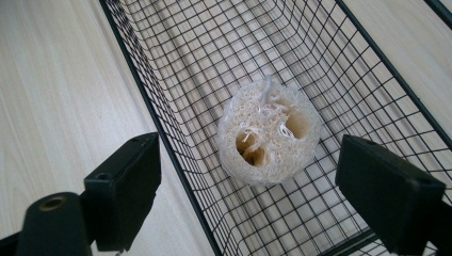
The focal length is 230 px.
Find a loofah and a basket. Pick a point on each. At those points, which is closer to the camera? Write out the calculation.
Loofah: pixel (270, 124), depth ≈ 13.7 cm
Basket: pixel (203, 46), depth ≈ 24.4 cm
Depths: 13.7 < 24.4
Closer to the camera: loofah
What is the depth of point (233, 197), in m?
0.21
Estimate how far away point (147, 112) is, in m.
0.23
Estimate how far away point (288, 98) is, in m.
0.14
